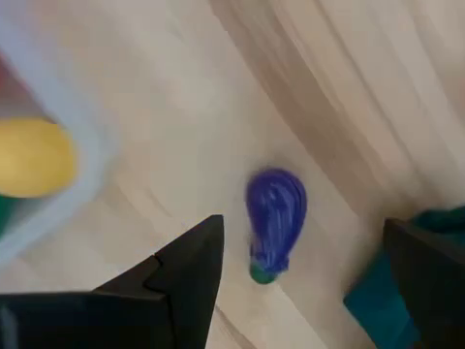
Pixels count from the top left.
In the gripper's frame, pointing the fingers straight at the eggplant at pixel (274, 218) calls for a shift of 0.010 meters left and 0.028 meters down.
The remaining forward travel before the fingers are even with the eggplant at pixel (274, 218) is 0.063 meters.
